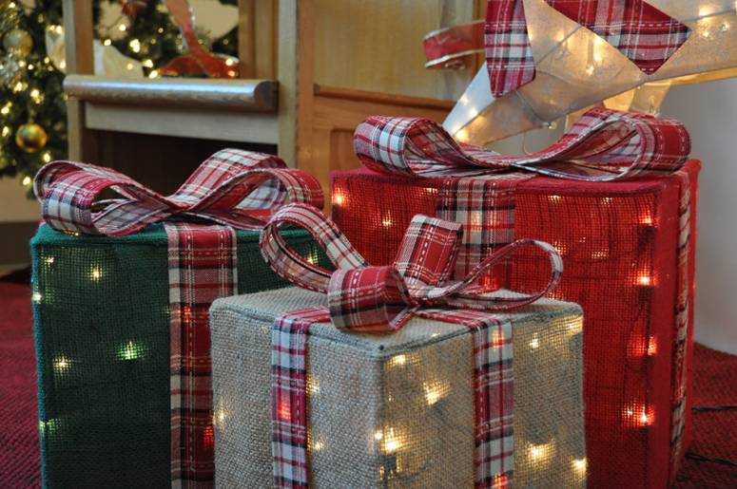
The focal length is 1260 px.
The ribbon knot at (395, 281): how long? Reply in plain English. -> I'd say 0.200 metres.
